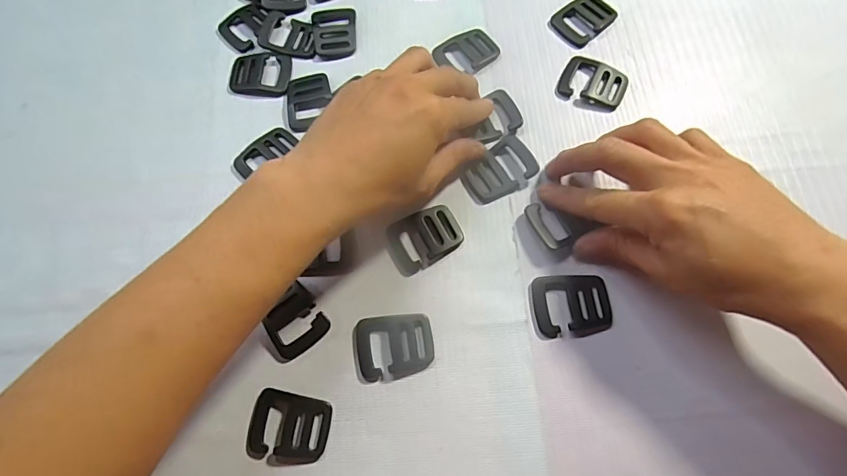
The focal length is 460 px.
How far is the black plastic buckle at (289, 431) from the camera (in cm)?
24.9
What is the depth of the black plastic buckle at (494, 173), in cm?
28.9
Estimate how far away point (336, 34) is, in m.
0.332
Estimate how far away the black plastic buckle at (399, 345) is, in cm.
25.9
